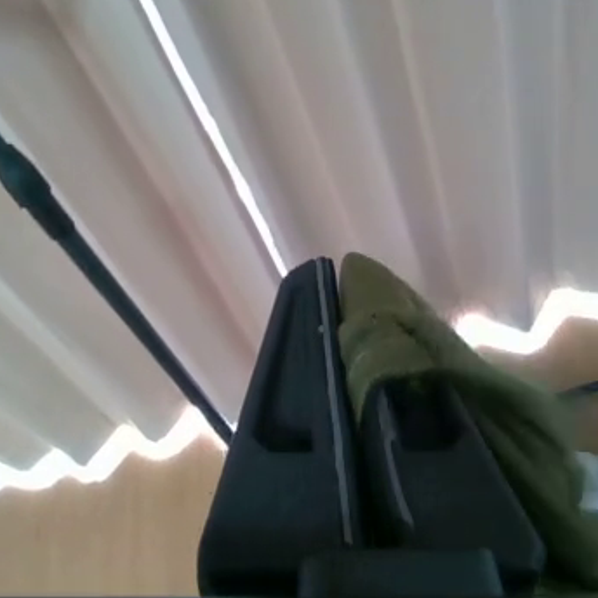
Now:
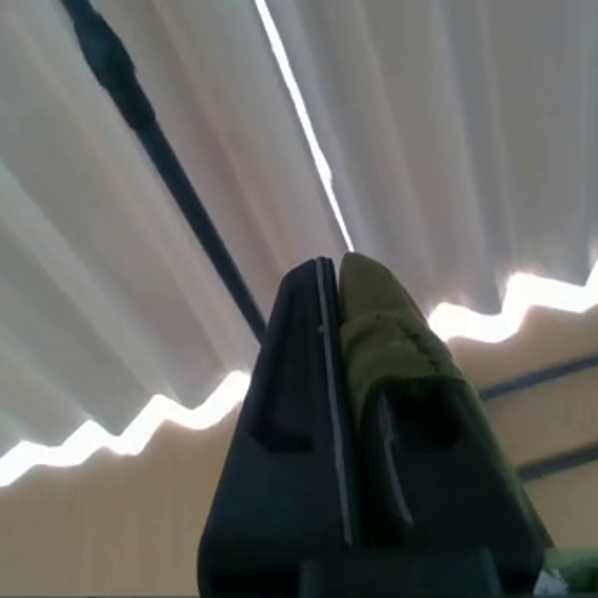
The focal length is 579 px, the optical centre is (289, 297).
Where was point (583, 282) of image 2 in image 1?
[527, 327]
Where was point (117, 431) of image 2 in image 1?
[82, 461]
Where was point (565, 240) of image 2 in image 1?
[507, 286]
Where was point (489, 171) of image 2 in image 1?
[428, 229]
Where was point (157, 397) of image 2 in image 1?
[122, 427]
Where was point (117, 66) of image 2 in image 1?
[32, 188]
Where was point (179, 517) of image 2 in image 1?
[140, 542]
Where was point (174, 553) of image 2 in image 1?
[134, 578]
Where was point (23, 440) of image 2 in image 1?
out of view
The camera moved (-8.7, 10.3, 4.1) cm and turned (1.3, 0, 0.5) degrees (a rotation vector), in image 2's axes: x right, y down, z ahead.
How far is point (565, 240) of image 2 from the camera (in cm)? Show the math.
Match in image 1: (507, 286)
Lens distortion: small
Corrected for the turn = (507, 286) rotated by (-1.3, 0, -0.5) degrees = (507, 297)
Parallax in x = 507 - 565 = -58 px
Pixels from centre = 507 - 289 = 218 px
Depth = (focal length * move right - pixels from centre * move ahead) / parallax = (579 * (-8.7) - 218 * 4.1) / (-58) = (-5037.3 - 893.8) / (-58) = -5931.1 / (-58) = 102.3 cm
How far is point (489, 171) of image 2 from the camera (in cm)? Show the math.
Match in image 1: (428, 229)
Lens distortion: small
Corrected for the turn = (428, 229) rotated by (-1.3, 0, -0.5) degrees = (427, 241)
Parallax in y = 241 - 171 = 70 px
Pixels from centre = 241 - 297 = -56 px
Depth = (focal length * move down - pixels from centre * move ahead) / parallax = (579 * 10.3 - (-56) * 4.1) / 70 = (5963.7 - (-229.6)) / 70 = 6193.3 / 70 = 88.5 cm
